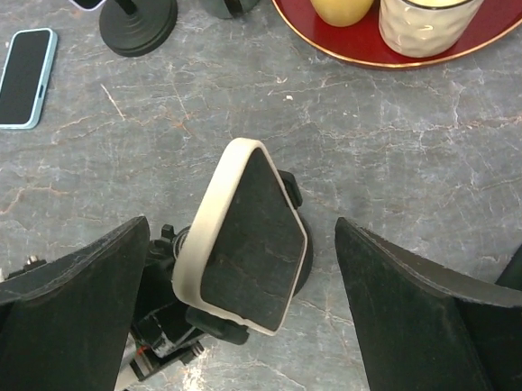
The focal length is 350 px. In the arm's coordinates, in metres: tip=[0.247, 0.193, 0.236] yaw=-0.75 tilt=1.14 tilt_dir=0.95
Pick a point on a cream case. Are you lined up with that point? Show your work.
Cream case: at (247, 238)
Spot straight below the gripper: (247, 227)
Gap right in the picture: about -0.002 m
Gap up in the picture: about -0.004 m
Picture right, in the arm's axes = (cos(yaw), sin(yaw)) = (cos(-0.75), sin(-0.75)) = (0.732, -0.682)
Picture up, in the arm's axes = (-sin(yaw), cos(yaw)) = (0.682, 0.732)
Move = gap right * picture right + gap up * picture up = -0.002 * (0.732, -0.682) + (-0.004) * (0.682, 0.732) = (-0.004, -0.002) m
Target = tip + move = (0.247, 0.193) + (-0.004, -0.002) = (0.243, 0.191) m
Length of the move = sqrt((-0.004)^2 + (-0.002)^2) = 0.004 m
Lined up (within 0.02 m)? 0.004 < 0.02, so yes
